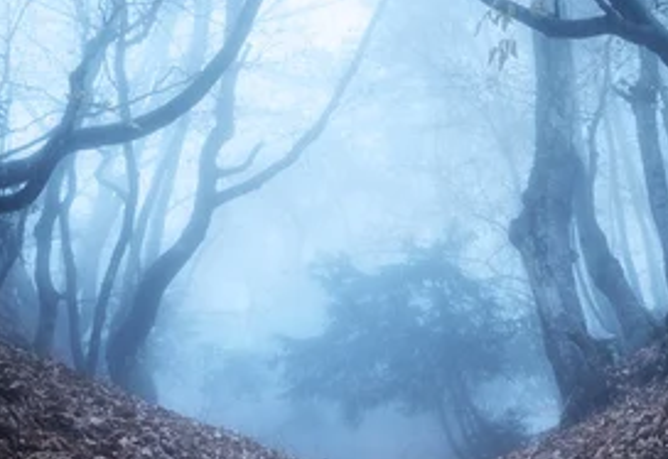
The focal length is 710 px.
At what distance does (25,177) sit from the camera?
12.1 meters

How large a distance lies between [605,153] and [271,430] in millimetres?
23197

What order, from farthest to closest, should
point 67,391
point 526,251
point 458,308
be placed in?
1. point 458,308
2. point 526,251
3. point 67,391

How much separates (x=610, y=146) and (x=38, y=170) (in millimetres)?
25365

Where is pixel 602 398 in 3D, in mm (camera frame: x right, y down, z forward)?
(4613, 2882, 11698)

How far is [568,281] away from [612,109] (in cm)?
2069

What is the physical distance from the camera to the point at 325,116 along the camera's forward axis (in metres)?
20.3

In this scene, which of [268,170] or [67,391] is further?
[268,170]

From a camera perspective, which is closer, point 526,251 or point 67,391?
point 67,391

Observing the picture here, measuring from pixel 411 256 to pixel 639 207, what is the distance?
18125 millimetres

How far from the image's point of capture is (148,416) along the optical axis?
9.96m

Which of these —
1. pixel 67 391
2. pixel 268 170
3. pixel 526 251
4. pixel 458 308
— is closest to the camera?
pixel 67 391

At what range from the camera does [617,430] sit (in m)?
8.49

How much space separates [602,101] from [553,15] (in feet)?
31.5

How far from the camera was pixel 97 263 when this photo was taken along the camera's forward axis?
94.7 feet

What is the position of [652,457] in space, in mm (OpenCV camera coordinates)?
(3177, 2267, 6787)

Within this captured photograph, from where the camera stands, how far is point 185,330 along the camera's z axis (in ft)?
124

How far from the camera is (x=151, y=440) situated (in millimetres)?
8318

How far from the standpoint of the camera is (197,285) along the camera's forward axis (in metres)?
62.0

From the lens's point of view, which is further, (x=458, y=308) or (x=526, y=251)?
(x=458, y=308)

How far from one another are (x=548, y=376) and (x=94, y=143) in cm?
1815

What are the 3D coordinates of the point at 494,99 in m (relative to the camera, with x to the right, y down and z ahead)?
(7.23, -5.80, 30.76)

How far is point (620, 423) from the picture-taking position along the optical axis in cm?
882
